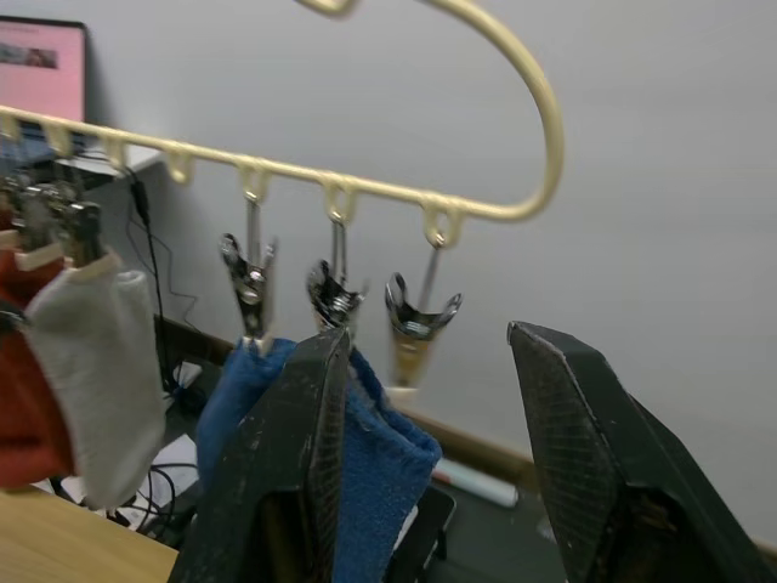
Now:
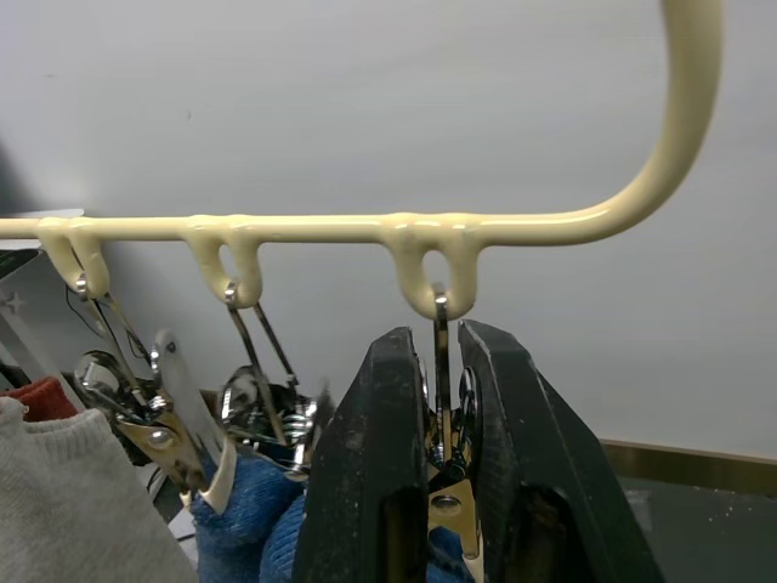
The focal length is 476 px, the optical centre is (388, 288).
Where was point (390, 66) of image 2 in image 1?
[458, 85]
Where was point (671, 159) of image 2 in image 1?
moved
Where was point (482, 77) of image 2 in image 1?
[537, 113]
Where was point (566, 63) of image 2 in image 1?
[614, 118]
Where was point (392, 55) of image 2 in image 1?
[462, 76]
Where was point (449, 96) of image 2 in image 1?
[504, 123]
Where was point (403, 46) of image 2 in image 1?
[474, 71]
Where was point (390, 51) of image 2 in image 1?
[461, 73]
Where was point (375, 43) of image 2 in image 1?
[450, 62]
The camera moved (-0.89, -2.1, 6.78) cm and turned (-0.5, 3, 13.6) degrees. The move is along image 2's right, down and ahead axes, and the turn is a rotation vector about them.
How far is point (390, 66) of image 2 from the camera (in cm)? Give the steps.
Match in image 1: (458, 85)
Lens distortion: small
Corrected for the turn = (458, 85) rotated by (0.5, -3, -13.6) degrees = (383, 73)
Parallax in x = 383 - 390 = -7 px, too small to triangulate
Depth ~ 61.4 cm
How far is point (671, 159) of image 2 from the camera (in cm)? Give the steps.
Match in image 1: it moved, so can't triangulate
Depth ~ 8.1 cm
